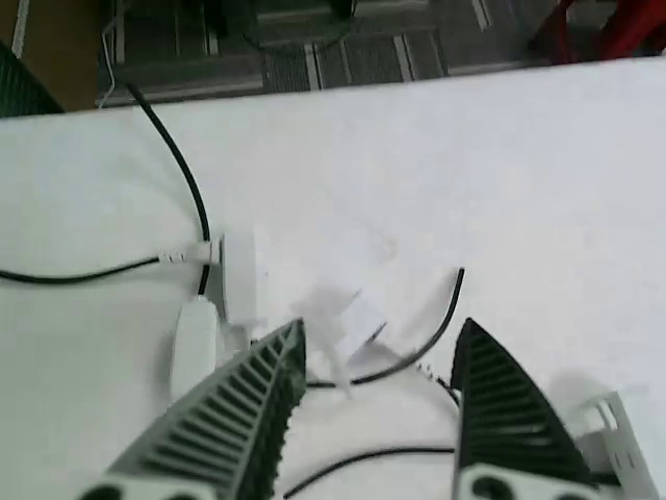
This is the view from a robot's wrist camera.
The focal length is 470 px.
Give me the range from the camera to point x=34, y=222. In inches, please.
10.5
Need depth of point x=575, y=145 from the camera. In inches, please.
11.6
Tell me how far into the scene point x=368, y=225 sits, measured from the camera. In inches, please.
10.9
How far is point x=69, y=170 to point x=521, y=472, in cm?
27.8
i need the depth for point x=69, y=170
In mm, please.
275
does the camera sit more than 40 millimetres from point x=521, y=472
Yes.
